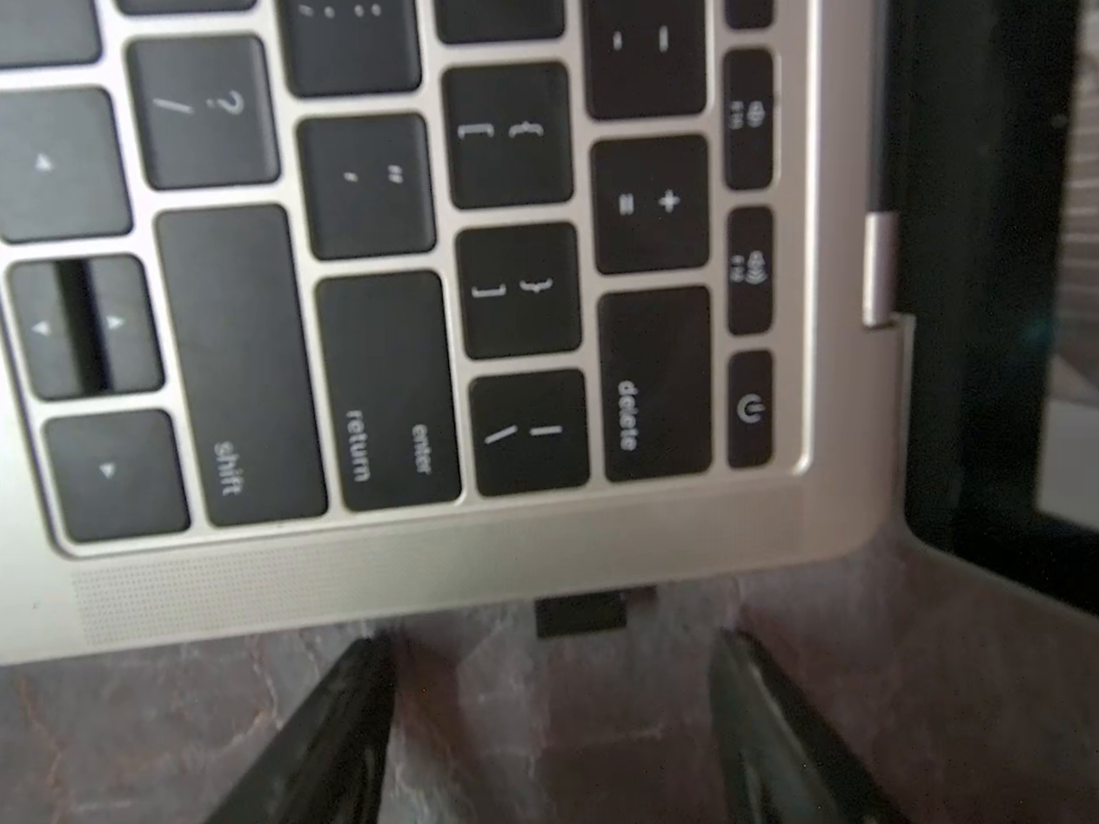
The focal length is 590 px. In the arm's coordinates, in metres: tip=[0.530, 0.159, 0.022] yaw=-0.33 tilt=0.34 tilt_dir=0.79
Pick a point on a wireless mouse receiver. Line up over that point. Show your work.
Wireless mouse receiver: pixel (579, 613)
Going straight down, the gripper lands at: (545, 649)
Error right in the image ~ 0.005 m
Error up in the image ~ 0.011 m
Image right, in the arm's axes = (cos(yaw), sin(yaw)) = (cos(-0.33), sin(-0.33)) = (0.946, -0.324)
Image up, in the arm's axes = (-sin(yaw), cos(yaw)) = (0.324, 0.946)
Move = error right * image right + error up * image up = 0.005 * (0.946, -0.324) + 0.011 * (0.324, 0.946) = (0.008, 0.009) m
Target = tip + move = (0.530, 0.159) + (0.008, 0.009) = (0.538, 0.168) m
Distance to move = sqrt(0.008**2 + 0.009**2) = 0.012 m
Lined up before the move (within 0.02 m)? 0.012 < 0.02, so yes
